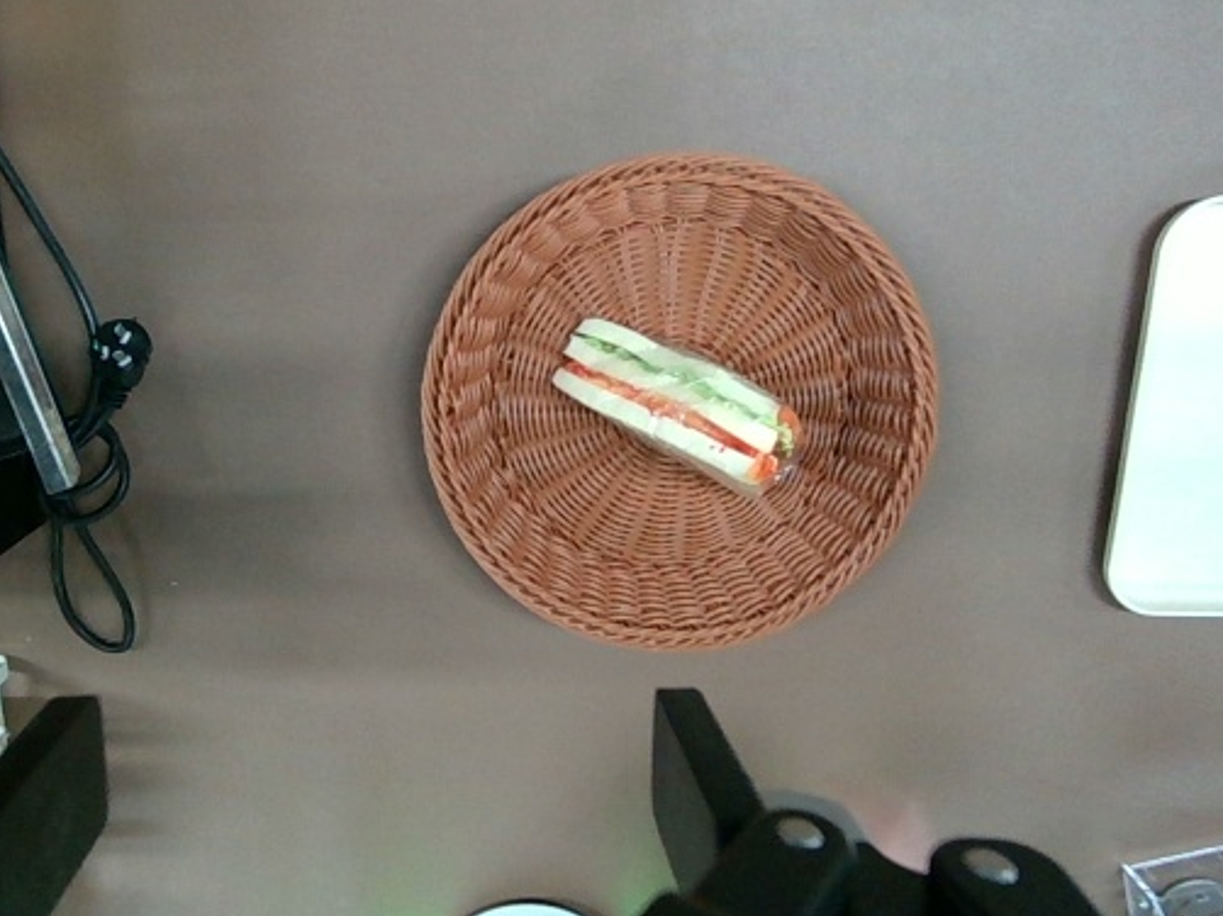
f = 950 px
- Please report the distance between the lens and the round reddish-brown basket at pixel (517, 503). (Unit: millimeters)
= 595
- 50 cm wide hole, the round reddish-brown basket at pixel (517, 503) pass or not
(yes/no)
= yes
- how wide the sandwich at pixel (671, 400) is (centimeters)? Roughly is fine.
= 5
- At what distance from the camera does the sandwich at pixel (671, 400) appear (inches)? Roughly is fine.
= 20
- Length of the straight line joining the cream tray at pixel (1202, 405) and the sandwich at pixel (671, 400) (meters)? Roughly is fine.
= 0.35
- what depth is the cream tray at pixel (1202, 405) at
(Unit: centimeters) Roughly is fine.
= 58
